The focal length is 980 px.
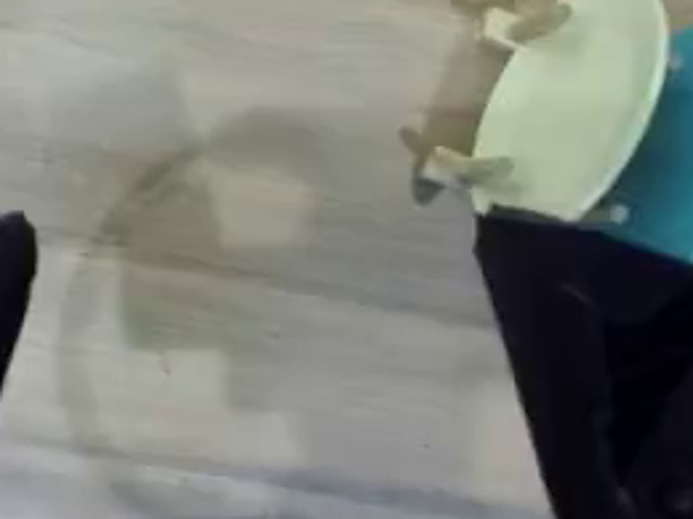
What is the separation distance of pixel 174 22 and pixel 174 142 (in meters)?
0.054

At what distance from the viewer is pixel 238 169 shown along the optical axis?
0.438m

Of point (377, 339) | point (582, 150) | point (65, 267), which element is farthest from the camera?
point (377, 339)

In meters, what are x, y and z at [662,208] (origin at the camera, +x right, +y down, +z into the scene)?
(0.124, -0.021, 0.402)

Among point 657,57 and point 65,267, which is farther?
point 65,267

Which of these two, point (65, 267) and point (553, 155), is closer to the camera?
point (553, 155)

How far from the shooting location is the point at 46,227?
1.395ft

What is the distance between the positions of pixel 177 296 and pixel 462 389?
0.138m

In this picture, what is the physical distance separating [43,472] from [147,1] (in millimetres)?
217

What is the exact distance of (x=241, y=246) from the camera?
0.442m

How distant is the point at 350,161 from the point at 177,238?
87mm

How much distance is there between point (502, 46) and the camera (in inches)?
17.72

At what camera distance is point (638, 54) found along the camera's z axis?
14.03 inches

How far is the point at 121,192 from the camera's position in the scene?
430mm

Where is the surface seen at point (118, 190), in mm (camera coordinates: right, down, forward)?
(-103, -31, 430)

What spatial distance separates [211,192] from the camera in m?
0.437

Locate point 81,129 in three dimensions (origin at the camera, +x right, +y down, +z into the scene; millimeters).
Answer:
(-119, -58, 424)

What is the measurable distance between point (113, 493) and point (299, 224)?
0.482 feet

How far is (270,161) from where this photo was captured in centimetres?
44.1

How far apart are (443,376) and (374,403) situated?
34 mm

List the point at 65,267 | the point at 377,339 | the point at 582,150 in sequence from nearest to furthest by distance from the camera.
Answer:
the point at 582,150, the point at 65,267, the point at 377,339

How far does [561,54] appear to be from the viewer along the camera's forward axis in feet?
1.351

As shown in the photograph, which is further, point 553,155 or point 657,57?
point 553,155
